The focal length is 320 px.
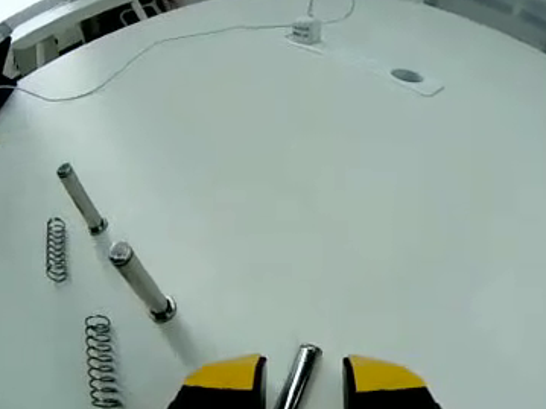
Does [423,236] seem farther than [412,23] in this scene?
No

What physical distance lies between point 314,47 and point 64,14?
6.445ft

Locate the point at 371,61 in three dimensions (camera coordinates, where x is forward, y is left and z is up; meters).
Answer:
(0.389, -0.130, 0.195)

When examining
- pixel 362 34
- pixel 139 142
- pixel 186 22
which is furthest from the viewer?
pixel 186 22

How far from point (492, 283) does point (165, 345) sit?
197 mm

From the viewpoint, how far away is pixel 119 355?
5.94 inches

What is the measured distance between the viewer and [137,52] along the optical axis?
19.07 inches

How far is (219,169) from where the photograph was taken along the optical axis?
0.248m

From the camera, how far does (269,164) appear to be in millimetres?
248

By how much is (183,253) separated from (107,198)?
9.4 cm

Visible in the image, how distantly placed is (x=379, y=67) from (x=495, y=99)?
6.28 inches

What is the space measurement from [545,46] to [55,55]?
115.96 inches

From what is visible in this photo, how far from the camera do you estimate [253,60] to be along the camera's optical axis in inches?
15.77

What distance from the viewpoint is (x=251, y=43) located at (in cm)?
45.1

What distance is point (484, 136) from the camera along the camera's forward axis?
0.877 feet

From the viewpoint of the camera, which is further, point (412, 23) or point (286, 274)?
point (412, 23)

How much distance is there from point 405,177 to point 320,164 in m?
0.067

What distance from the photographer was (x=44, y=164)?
280 mm

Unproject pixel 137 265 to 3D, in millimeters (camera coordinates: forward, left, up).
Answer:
(135, 62, -27)

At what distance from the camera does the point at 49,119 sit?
0.354m

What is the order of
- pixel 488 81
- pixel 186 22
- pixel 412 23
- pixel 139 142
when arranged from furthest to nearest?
1. pixel 186 22
2. pixel 412 23
3. pixel 488 81
4. pixel 139 142

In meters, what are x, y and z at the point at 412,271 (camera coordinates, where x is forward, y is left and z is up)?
(0.175, -0.083, -0.040)

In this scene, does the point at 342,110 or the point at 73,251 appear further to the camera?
the point at 342,110
